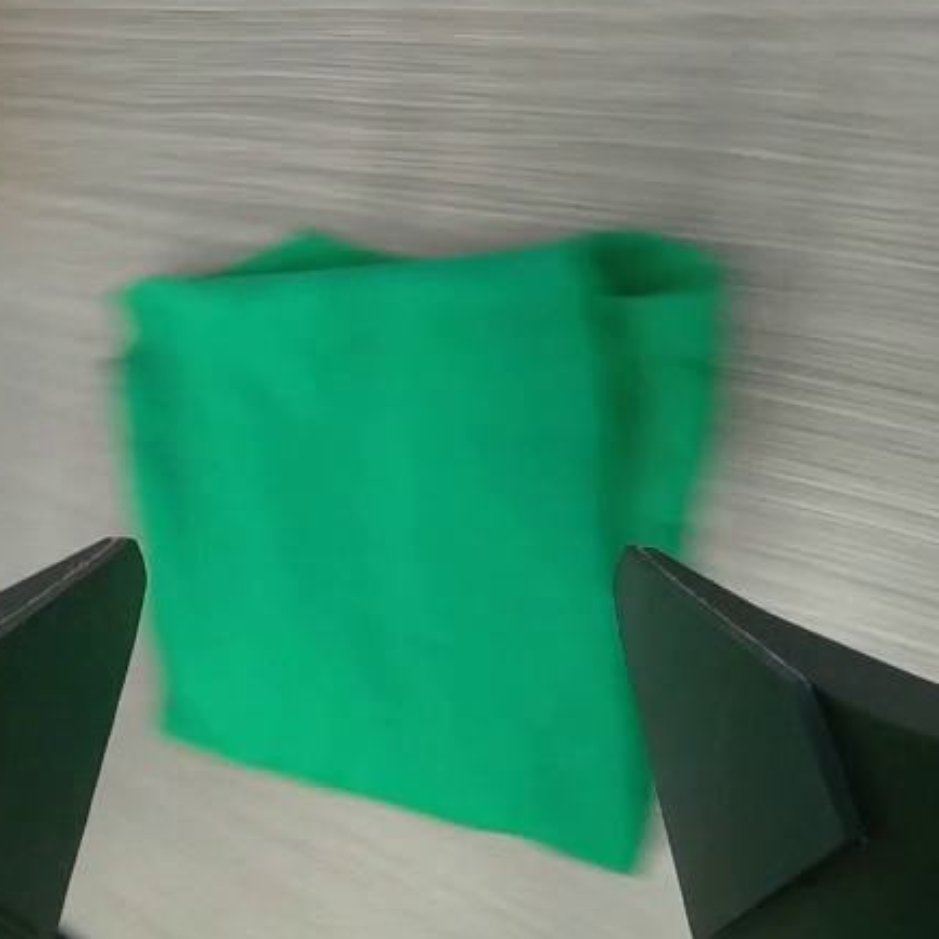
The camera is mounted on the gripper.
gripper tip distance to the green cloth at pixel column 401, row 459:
5.8 in.
